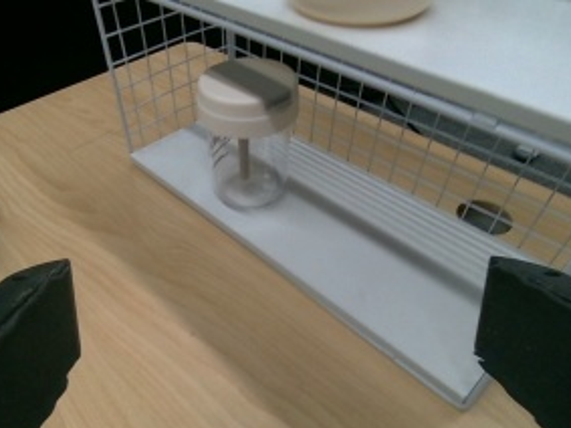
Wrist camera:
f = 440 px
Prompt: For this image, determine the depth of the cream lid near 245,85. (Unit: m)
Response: about 0.335m

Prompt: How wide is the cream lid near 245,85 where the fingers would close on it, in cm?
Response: about 7.8cm

